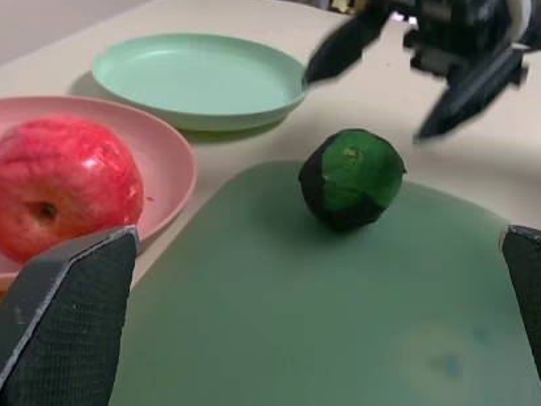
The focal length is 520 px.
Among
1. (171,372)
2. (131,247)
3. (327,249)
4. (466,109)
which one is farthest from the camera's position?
(327,249)

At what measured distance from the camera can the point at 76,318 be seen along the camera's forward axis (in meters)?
0.073

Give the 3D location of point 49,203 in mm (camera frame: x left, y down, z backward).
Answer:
(97, 0, -229)

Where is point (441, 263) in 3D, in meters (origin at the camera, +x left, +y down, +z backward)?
(-0.099, 0.035, -0.302)

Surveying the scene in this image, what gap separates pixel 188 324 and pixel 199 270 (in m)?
0.038

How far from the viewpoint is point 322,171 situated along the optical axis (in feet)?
0.948

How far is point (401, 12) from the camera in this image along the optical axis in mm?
306

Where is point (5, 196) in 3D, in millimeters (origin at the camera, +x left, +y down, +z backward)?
(115, -3, -226)

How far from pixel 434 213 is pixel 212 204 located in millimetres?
146

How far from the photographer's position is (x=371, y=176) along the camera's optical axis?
0.284m

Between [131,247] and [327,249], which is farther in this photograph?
[327,249]

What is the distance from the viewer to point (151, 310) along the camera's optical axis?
25.2 centimetres

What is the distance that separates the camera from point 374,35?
0.316m

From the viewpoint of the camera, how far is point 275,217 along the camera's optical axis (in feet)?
1.064

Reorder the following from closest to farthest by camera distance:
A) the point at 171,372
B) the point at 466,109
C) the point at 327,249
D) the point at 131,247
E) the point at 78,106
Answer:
the point at 131,247, the point at 171,372, the point at 466,109, the point at 327,249, the point at 78,106

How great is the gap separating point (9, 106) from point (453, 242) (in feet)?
1.034

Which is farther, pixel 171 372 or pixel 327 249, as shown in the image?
pixel 327 249

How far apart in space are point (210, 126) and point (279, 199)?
3.58 inches

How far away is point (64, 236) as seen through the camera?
0.235 meters

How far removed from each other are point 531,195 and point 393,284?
17.1 centimetres

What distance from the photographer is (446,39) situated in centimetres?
29.3

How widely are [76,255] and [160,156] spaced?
282mm

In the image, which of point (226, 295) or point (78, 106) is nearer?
point (226, 295)
